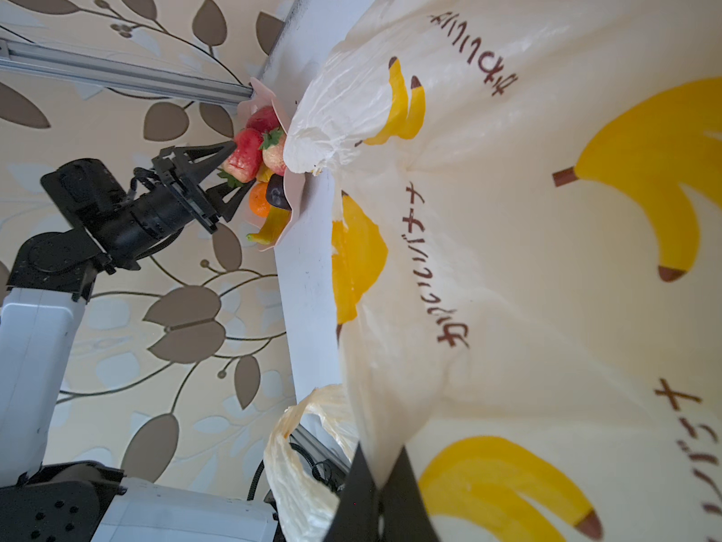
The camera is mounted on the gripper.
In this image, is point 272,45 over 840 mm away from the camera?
No

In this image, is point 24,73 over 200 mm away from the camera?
Yes

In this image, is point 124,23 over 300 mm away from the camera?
Yes

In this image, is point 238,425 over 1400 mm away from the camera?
No

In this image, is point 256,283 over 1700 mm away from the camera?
No

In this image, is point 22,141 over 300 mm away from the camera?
Yes

